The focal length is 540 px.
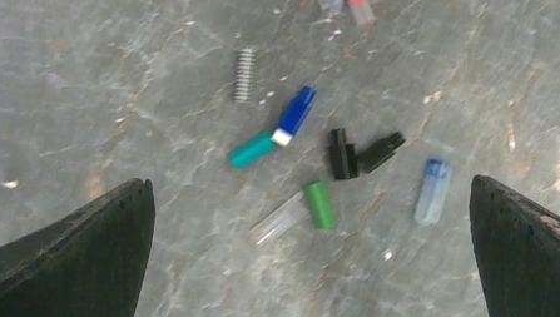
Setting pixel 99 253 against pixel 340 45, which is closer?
pixel 99 253

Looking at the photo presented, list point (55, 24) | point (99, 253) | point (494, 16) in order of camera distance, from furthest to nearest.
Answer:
point (55, 24)
point (494, 16)
point (99, 253)

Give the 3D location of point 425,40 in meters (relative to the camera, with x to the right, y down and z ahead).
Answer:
(0.098, -0.079, 0.352)

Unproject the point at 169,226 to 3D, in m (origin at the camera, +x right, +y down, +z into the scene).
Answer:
(-0.072, 0.044, 0.370)

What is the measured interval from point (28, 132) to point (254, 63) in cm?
16.0

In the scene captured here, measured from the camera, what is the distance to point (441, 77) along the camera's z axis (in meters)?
0.353

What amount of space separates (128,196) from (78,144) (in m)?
0.261

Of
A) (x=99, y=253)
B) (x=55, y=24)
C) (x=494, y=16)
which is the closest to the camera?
(x=99, y=253)

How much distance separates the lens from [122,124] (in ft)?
1.213

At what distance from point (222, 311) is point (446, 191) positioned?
0.168 metres

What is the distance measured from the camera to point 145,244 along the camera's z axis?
146 millimetres

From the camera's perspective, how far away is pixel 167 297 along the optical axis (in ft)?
1.221

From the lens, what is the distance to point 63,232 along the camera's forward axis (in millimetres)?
107

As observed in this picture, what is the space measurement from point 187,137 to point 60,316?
0.272 meters

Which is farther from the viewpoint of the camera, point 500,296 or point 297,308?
point 297,308

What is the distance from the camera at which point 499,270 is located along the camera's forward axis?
0.402 ft

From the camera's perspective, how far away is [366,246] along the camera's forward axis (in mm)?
361

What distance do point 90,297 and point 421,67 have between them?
28.9cm

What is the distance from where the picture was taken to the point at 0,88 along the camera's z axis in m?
0.375

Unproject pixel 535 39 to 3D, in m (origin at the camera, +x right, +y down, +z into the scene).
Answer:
(0.171, -0.080, 0.347)

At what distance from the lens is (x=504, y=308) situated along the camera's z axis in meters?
0.121

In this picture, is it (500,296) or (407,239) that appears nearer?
(500,296)
